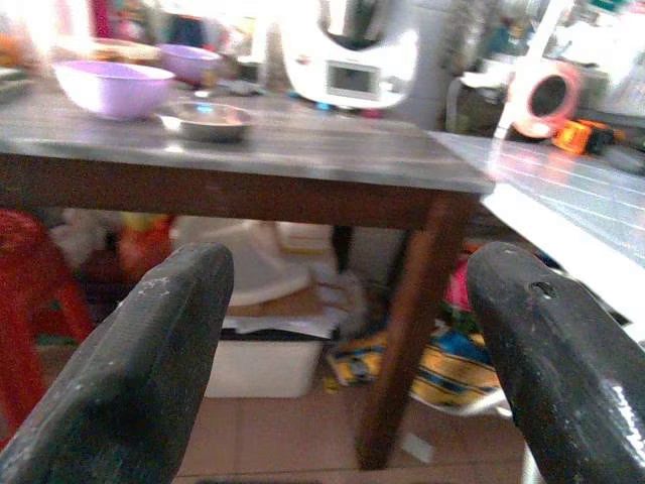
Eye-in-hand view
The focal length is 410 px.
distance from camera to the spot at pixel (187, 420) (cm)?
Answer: Estimated at 7.3 centimetres.
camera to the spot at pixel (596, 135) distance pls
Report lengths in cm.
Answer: 82.6 centimetres, roughly.
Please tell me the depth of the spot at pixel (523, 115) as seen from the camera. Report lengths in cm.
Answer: I'd estimate 84.2 centimetres.
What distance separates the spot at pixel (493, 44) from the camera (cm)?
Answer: Approximately 101.5 centimetres.
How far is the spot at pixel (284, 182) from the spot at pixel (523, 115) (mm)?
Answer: Estimated: 592 millimetres.
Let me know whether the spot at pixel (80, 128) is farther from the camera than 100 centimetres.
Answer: nope
